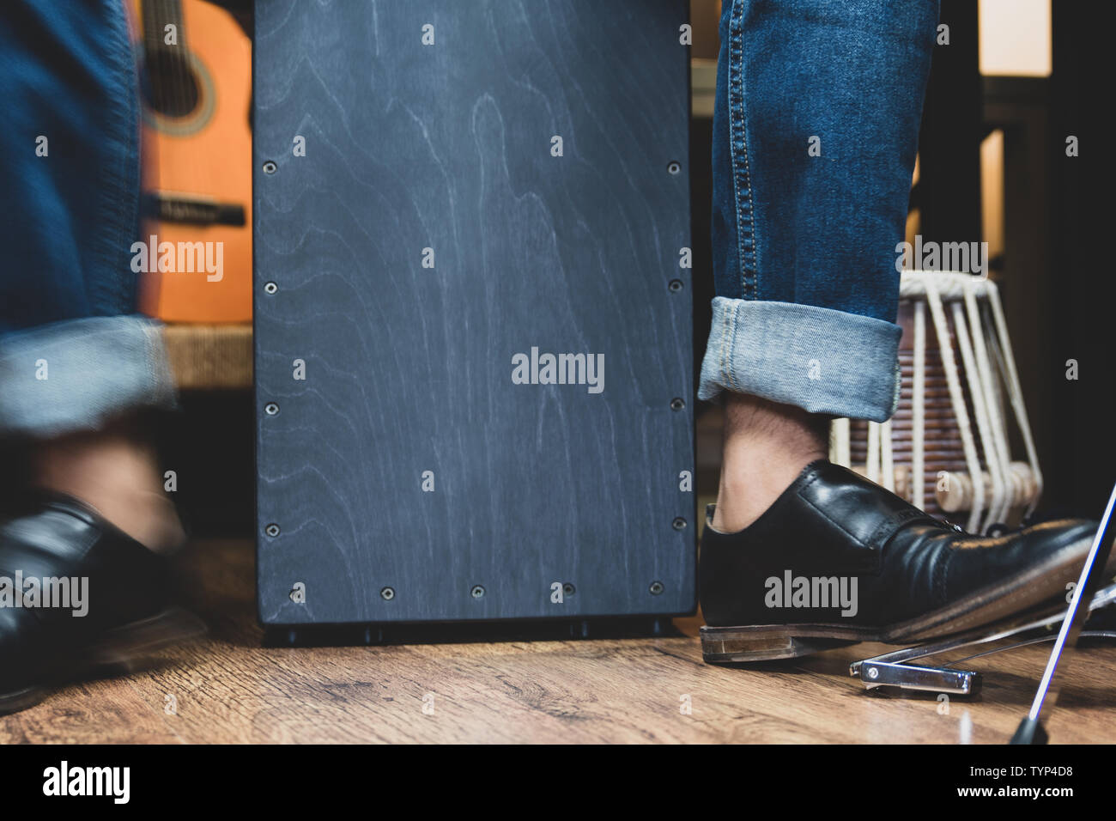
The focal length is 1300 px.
**Not the length, the width: how wide is the black leather shoe at <866, 571>? No need to be exact.**
113 millimetres

**ok so the rolled-up denim cuff at <803, 359> or the shoe sole at <905, 630>, which is the big one**
the shoe sole

**Figure out the length of the black leather shoe at <866, 571>. No need to be exact.**
262 millimetres

